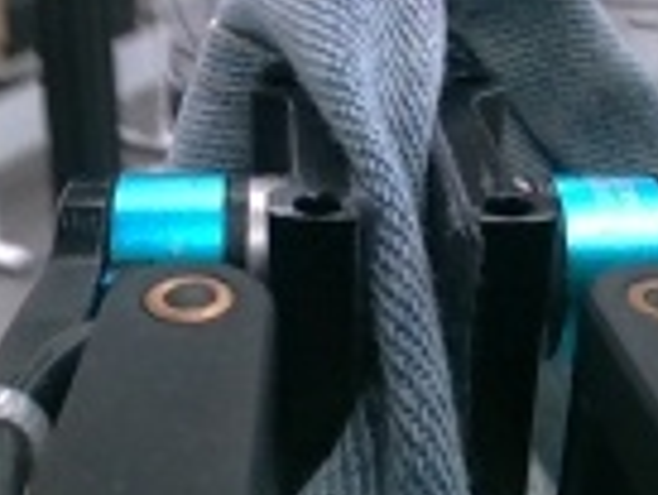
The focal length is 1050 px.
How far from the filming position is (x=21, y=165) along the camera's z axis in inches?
109.40

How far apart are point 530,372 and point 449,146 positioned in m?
0.022

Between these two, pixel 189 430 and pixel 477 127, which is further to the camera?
pixel 477 127

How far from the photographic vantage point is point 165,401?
66 mm

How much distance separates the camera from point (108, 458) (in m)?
0.061

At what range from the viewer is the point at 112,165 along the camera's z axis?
1.506m

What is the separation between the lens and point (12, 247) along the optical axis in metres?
2.350

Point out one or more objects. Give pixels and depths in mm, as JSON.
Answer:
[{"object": "denim", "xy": [410, 252], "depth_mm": 94}]

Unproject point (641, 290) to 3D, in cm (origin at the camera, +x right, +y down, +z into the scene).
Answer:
(2.3, 0.3, 7.8)

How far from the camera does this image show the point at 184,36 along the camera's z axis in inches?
114.24

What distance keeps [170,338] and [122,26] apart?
2731 millimetres

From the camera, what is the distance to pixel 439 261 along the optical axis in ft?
0.317

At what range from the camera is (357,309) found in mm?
90

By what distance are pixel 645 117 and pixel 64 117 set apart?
1.385m

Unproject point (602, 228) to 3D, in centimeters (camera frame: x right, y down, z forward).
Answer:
(2.3, -0.2, 9.1)

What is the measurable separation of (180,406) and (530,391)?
0.039 m
